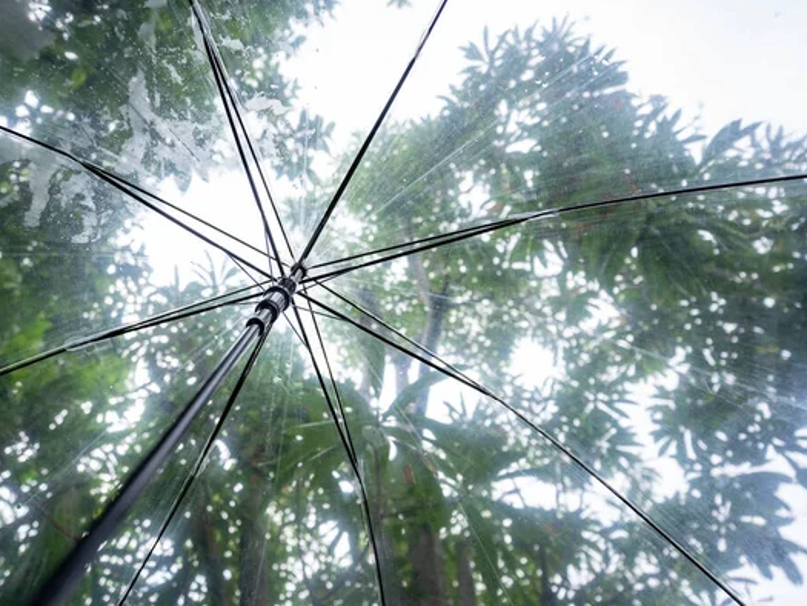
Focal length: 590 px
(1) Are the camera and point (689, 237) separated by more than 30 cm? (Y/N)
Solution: Y
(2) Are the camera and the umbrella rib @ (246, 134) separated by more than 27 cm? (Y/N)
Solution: Y
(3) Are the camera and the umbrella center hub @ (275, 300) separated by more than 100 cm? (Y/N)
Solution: N
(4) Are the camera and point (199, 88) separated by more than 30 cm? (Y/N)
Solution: Y
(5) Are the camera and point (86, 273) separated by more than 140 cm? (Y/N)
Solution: N
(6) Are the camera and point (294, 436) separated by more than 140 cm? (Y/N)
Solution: N
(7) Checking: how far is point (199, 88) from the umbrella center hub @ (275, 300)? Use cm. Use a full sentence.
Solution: Going straight from point (199, 88) to the umbrella center hub @ (275, 300) covers 27.8 cm.
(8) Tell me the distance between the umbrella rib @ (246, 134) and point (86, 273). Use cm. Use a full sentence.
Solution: A string stretched from the umbrella rib @ (246, 134) to point (86, 273) would measure 21.6 cm.
